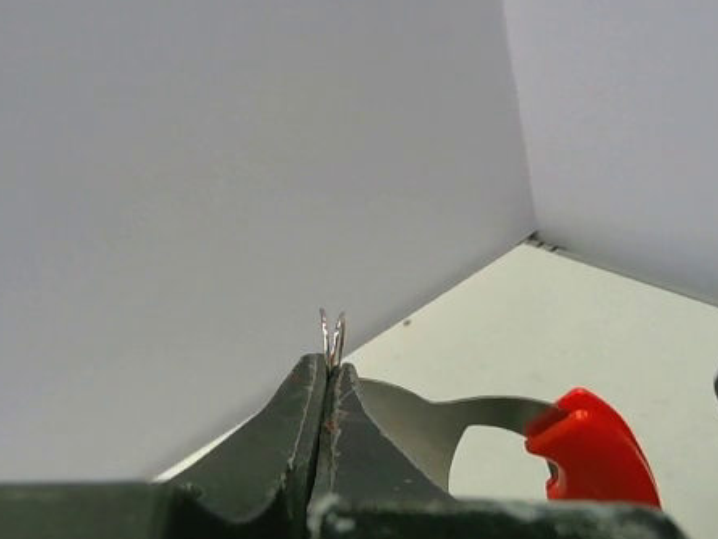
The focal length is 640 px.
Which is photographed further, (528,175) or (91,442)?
(528,175)

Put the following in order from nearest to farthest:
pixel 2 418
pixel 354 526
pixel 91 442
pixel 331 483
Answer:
pixel 354 526 < pixel 331 483 < pixel 2 418 < pixel 91 442

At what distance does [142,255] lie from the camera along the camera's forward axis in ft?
2.395

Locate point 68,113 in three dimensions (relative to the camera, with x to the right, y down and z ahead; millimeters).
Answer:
(-296, -158, 646)

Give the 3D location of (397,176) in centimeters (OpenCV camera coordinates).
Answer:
(5.4, -13.0, 90.3)

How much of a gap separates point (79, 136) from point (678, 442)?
693mm

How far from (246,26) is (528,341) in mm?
526

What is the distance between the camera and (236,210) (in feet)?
2.558

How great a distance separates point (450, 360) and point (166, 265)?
38.9 cm

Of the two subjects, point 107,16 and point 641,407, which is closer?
point 107,16

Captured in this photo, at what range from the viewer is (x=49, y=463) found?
0.735 meters

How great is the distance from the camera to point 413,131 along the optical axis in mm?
895

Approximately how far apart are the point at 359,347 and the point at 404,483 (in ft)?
2.876

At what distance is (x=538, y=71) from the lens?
3.084 feet

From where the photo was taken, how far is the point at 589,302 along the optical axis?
0.885 metres

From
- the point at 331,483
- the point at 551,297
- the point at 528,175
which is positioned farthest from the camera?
the point at 528,175

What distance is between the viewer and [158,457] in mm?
814

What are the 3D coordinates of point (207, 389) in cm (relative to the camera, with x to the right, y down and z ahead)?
(-20.0, 15.8, 82.7)

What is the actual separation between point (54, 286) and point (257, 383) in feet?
0.985

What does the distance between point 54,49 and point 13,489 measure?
691mm

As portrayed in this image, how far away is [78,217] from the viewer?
2.226 ft

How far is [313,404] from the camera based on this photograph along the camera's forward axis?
11.0 cm

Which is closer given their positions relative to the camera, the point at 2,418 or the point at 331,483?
the point at 331,483
